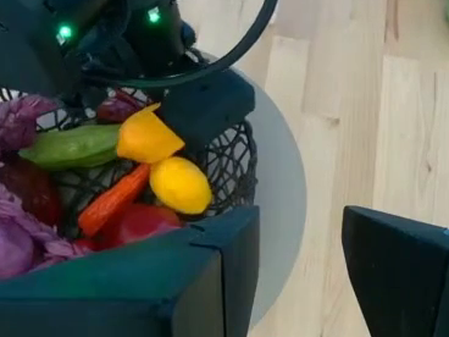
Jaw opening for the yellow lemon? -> 6.6 centimetres
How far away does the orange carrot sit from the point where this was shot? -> 39.4 centimetres
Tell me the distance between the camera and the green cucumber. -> 39.9 centimetres
